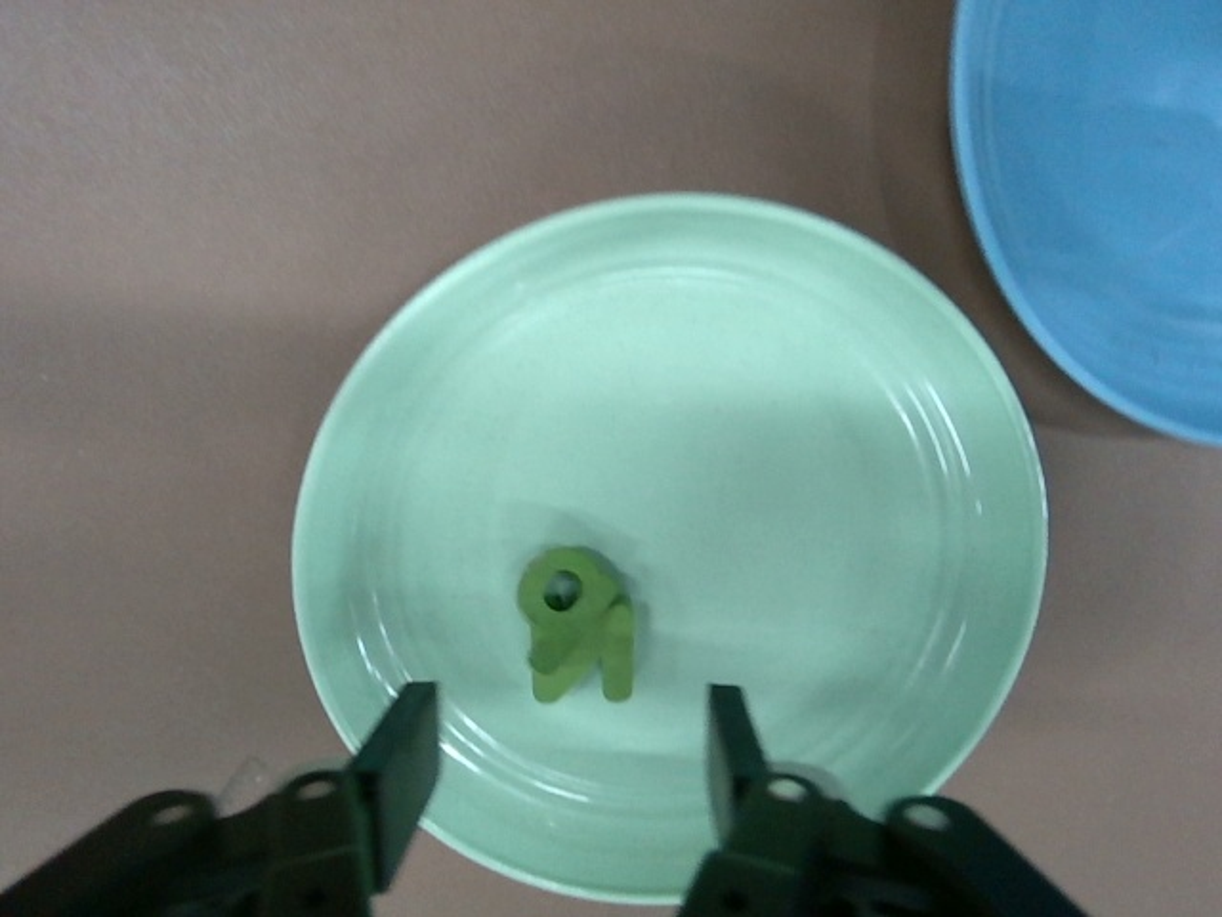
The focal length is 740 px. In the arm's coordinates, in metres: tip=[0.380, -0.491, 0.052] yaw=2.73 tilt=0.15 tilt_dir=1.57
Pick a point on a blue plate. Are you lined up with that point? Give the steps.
Blue plate: at (1083, 100)
Spot straight below the gripper: (570, 659)
Gap right in the image ≈ 0.137 m
Gap up in the image ≈ 0.145 m
Image right, in the arm's axes = (cos(yaw), sin(yaw)) = (cos(2.73), sin(2.73)) = (-0.916, 0.400)
Image up, in the arm's axes = (-sin(yaw), cos(yaw)) = (-0.400, -0.916)
Move = gap right × image right + gap up × image up = 0.137 × (-0.916, 0.400) + 0.145 × (-0.400, -0.916) = (-0.183, -0.078) m
Goal = tip + move = (0.380, -0.491) + (-0.183, -0.078) = (0.197, -0.569) m
Distance to move = √((-0.183)² + (-0.078)²) = 0.199 m
Lined up (within 0.02 m)? 0.199 ≥ 0.02, so no
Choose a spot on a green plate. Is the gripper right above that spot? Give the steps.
Green plate: at (707, 390)
Spot straight below the gripper: (570, 659)
Gap right in the image ≈ 0.040 m
Gap up in the image ≈ 0.072 m
Image right, in the arm's axes = (cos(yaw), sin(yaw)) = (cos(2.73), sin(2.73)) = (-0.916, 0.400)
Image up, in the arm's axes = (-sin(yaw), cos(yaw)) = (-0.400, -0.916)
Move = gap right × image right + gap up × image up = 0.040 × (-0.916, 0.400) + 0.072 × (-0.400, -0.916) = (-0.065, -0.050) m
Goal = tip + move = (0.380, -0.491) + (-0.065, -0.050) = (0.315, -0.541) m
Distance to move = √((-0.065)² + (-0.050)²) = 0.082 m
Lined up (within 0.02 m)? 0.082 ≥ 0.02, so no
